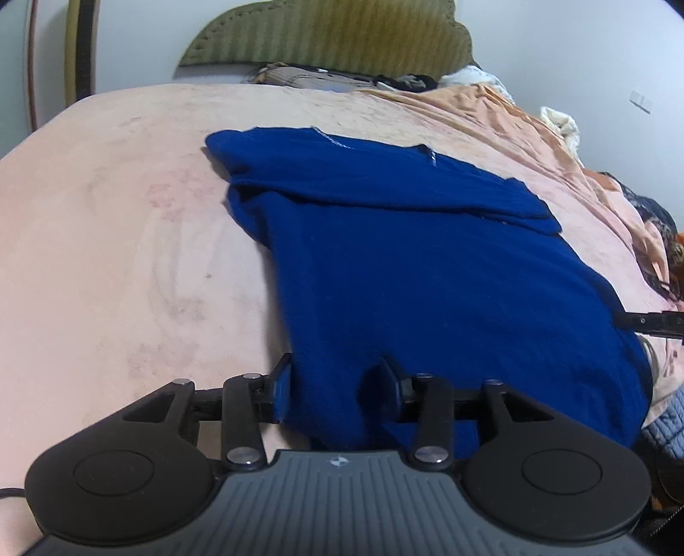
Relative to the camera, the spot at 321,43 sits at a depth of 1235 millimeters.
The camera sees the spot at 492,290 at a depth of 227 millimeters.
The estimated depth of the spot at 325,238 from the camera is 230 millimeters.
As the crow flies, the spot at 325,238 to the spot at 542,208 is 349 millimeters.
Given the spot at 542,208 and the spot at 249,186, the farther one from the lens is the spot at 542,208.
